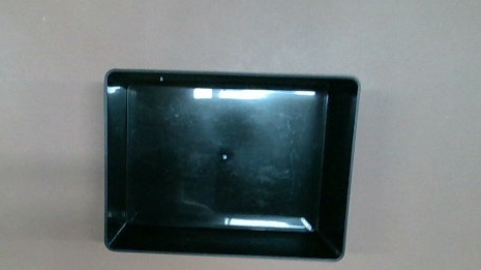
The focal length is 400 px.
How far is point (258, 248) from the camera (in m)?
0.555
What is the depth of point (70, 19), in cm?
59.2
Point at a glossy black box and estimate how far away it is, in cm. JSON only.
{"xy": [228, 163], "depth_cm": 61.3}
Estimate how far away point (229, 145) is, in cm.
60.8
